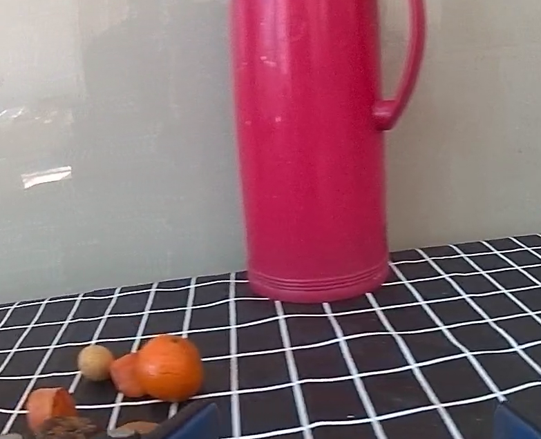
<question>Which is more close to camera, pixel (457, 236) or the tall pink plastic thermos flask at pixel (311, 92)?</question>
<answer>tall pink plastic thermos flask at pixel (311, 92)</answer>
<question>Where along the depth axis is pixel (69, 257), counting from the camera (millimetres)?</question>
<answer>542</answer>
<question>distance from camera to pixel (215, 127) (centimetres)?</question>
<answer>52.5</answer>
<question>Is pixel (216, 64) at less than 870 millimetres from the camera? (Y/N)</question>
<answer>Y</answer>
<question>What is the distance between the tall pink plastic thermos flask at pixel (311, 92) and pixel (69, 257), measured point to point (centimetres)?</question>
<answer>32.2</answer>
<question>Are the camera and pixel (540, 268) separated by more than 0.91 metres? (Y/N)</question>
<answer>N</answer>
